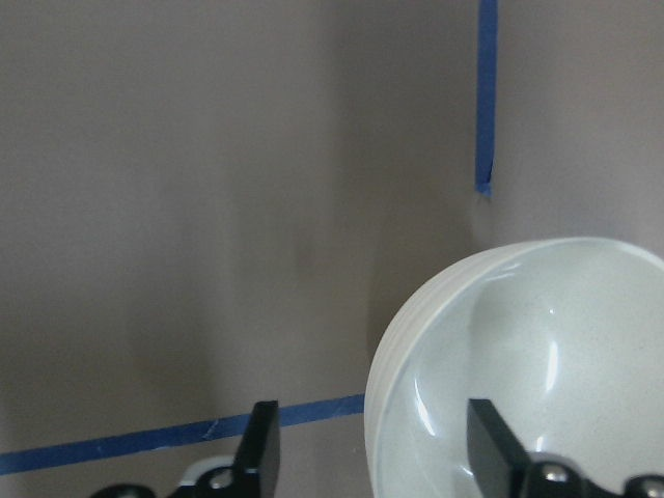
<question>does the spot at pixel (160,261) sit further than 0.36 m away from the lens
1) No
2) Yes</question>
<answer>1</answer>
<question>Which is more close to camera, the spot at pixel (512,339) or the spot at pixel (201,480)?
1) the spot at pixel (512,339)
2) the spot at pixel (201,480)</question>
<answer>2</answer>
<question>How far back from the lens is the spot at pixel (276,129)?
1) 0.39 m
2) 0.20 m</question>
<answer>2</answer>
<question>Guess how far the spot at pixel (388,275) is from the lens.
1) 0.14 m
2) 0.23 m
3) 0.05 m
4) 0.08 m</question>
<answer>2</answer>
